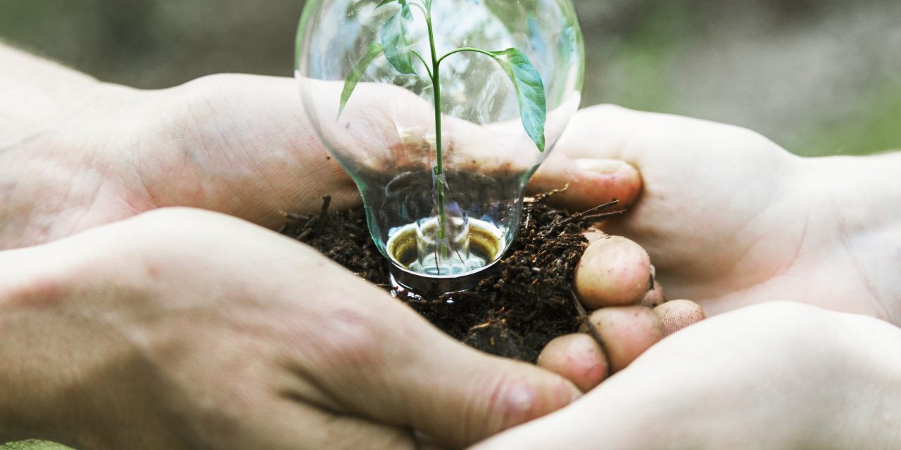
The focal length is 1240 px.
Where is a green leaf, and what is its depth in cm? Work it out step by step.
Location: (526, 92)
Endpoints: (510, 48), (543, 150)
Size in pixels = √((543 - 510)² + (150 - 48)²) = 107 px
True size ≈ 2.3 cm
Distance = focal length × true size / size in pixels = 1240 × 2.3 / 107 = 26.7 cm
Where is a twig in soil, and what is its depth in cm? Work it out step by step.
Location: (589, 214)
Endpoints: (547, 230), (624, 209)
Size in pixels = √((624 - 547)² + (230 - 209)²) = 80 px
True size ≈ 2.0 cm
Distance = focal length × true size / size in pixels = 1240 × 2.0 / 80 = 31.0 cm
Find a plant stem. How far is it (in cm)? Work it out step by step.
Location: (438, 135)
Endpoints: (431, 11), (436, 264)
Size in pixels = √((436 - 431)² + (264 - 11)²) = 253 px
True size ≈ 5.8 cm
Distance = focal length × true size / size in pixels = 1240 × 5.8 / 253 = 28.4 cm
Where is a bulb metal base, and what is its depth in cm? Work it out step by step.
Location: (436, 281)
Endpoints: (391, 283), (493, 273)
Size in pixels = √((493 - 391)² + (283 - 273)²) = 102 px
True size ≈ 2.4 cm
Distance = focal length × true size / size in pixels = 1240 × 2.4 / 102 = 29.2 cm
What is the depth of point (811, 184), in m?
0.342
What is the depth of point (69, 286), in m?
0.258
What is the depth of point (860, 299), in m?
0.331
